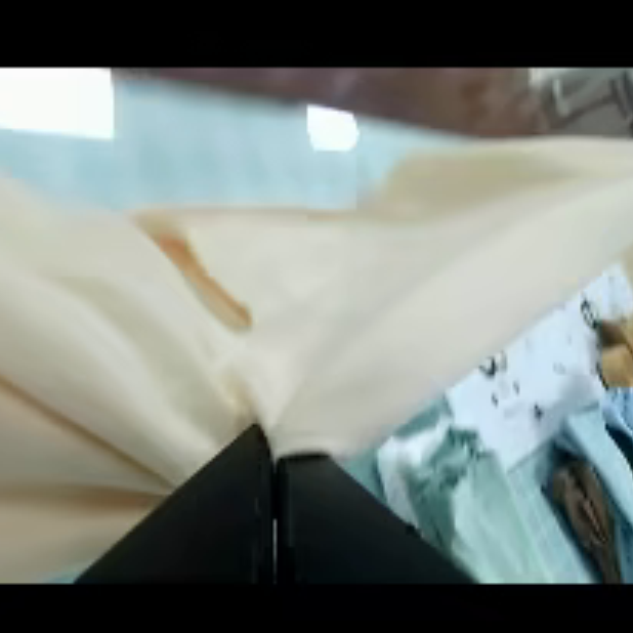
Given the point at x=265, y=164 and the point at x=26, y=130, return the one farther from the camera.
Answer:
the point at x=265, y=164
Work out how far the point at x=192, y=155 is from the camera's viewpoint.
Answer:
71.9 cm
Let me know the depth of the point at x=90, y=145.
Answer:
62.2 cm
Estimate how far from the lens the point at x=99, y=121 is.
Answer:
64.8 cm
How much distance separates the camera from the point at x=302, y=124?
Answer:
90.3 cm
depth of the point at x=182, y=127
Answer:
72.3 cm
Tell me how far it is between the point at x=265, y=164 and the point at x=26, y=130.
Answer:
29.3 cm
